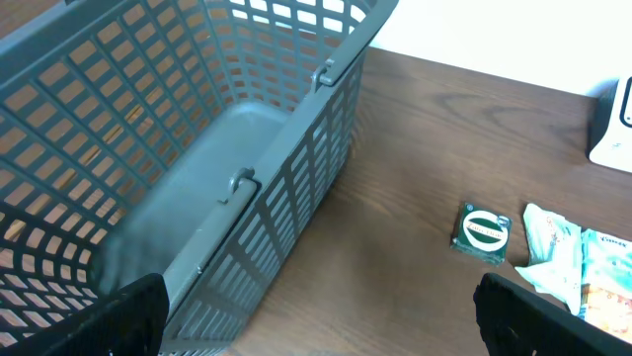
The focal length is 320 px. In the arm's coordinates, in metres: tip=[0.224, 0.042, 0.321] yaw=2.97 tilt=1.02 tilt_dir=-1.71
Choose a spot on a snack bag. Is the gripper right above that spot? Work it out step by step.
Snack bag: at (606, 276)
Spot straight below the gripper: below the image
Gap right in the image ≈ 0.330 m
Gap up in the image ≈ 0.083 m
Image right, in the arm's axes = (cos(yaw), sin(yaw)) = (cos(2.97), sin(2.97)) = (-0.985, 0.171)
Image up, in the arm's axes = (-sin(yaw), cos(yaw)) = (-0.171, -0.985)
Move = gap right * image right + gap up * image up = 0.330 * (-0.985, 0.171) + 0.083 * (-0.171, -0.985) = (-0.339, -0.025) m
New position = tip + move = (0.224, 0.042) + (-0.339, -0.025) = (-0.115, 0.017) m
Distance to move = sqrt((-0.339)^2 + (-0.025)^2) = 0.340 m
Lined up (within 0.02 m)? 0.340 >= 0.02, so no
